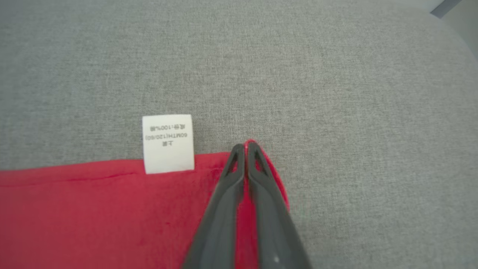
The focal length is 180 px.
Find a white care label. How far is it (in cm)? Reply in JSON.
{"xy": [168, 146], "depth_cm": 10.0}
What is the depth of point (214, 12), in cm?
15.5
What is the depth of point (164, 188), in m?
0.10
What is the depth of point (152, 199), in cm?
10.2
